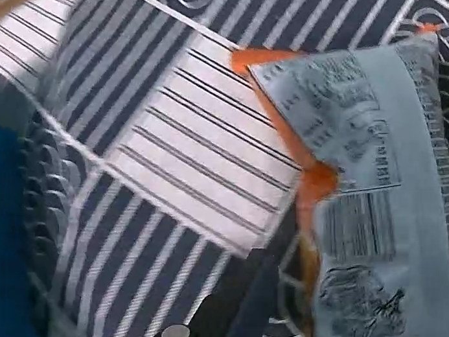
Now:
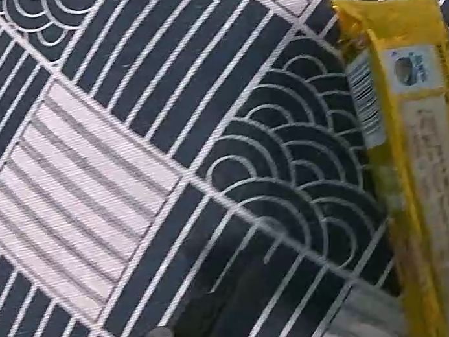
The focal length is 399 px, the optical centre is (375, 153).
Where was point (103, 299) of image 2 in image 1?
[261, 229]
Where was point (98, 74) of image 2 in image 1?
[245, 27]
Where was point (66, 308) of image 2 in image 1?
[219, 244]
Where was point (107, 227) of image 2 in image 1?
[266, 157]
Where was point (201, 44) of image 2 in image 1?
[343, 1]
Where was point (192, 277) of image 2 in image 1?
hidden
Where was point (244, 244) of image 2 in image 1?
hidden
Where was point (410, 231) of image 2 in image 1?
out of view
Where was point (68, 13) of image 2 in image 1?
out of view
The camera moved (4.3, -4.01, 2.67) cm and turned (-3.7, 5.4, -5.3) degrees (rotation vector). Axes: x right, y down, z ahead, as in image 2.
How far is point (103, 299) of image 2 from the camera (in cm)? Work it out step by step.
Same point in image 1: (261, 229)
Lens distortion: too large to triangulate
Depth by eye ~ 11.7 cm
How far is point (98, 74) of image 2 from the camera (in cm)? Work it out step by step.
Same point in image 1: (245, 27)
Lens distortion: too large to triangulate
Depth by eye ~ 12.5 cm
